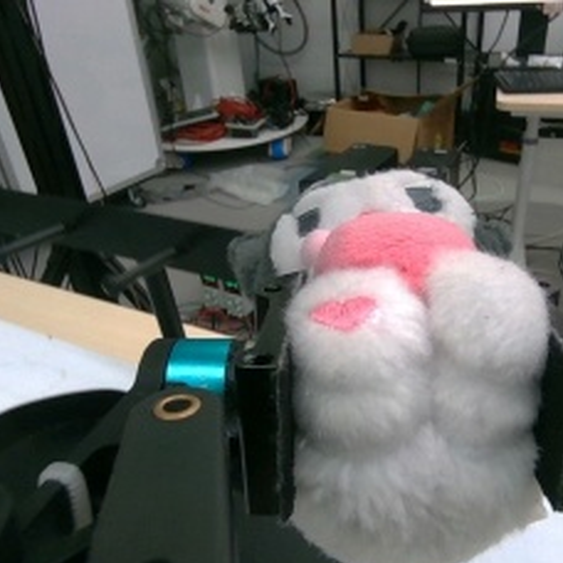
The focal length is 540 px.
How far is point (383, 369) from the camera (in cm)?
7.7
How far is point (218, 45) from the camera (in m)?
2.81
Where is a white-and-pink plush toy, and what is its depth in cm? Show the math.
Position in the image: (413, 359)
Edge pixels: (294, 380), (545, 361)
Size in the image = √((545 − 294)² + (380 − 361)²) = 252 px
True size ≈ 3.9 cm
Depth = focal length × true size ÷ size in the image = 540 × 3.9 ÷ 252 = 8.4 cm
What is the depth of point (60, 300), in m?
0.57
